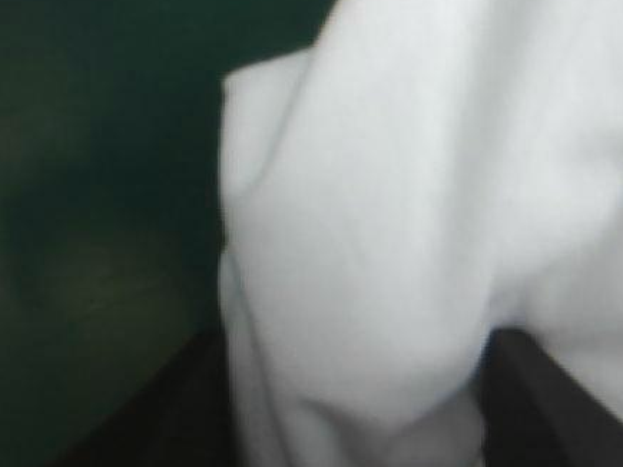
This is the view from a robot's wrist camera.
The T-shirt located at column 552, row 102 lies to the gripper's right.
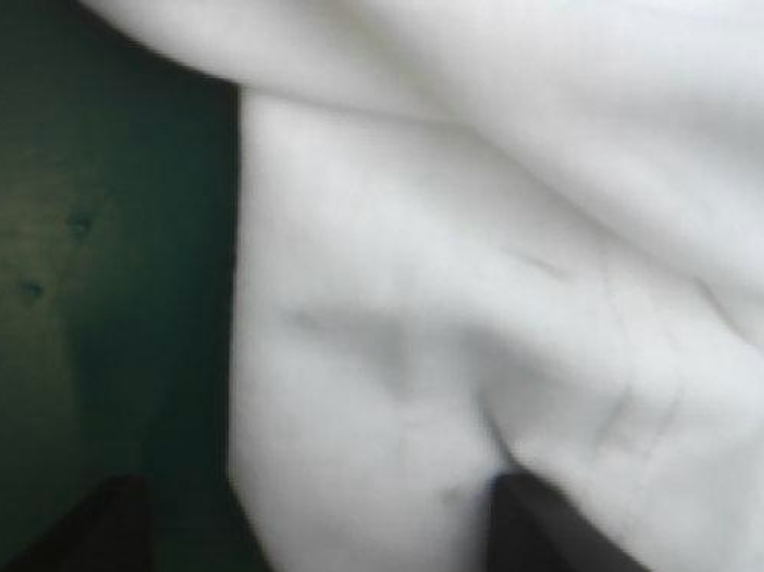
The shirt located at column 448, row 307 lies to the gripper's right.
